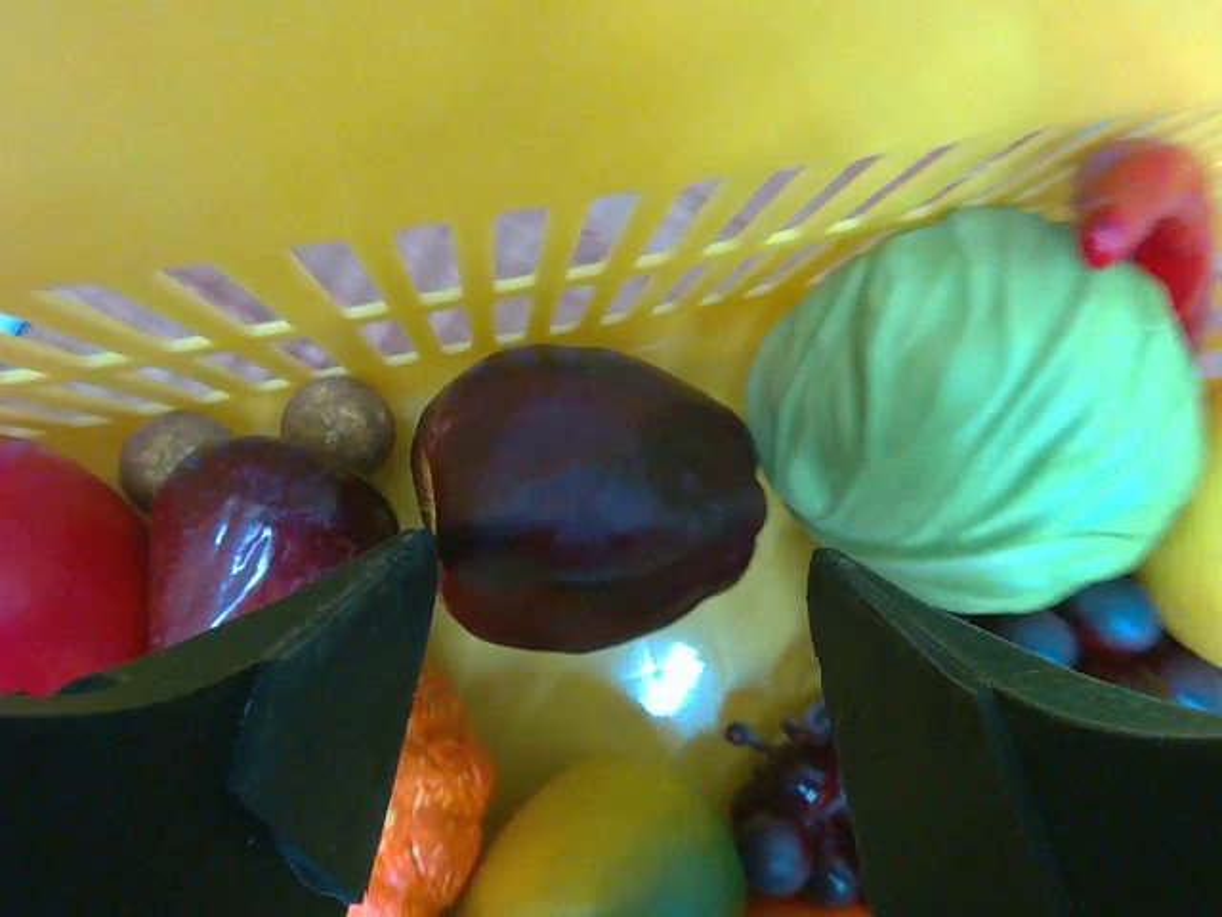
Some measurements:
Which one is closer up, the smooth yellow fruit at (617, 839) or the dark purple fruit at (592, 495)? The dark purple fruit
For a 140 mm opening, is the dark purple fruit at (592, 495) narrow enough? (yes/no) Yes
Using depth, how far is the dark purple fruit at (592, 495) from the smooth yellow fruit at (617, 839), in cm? 8.6 cm
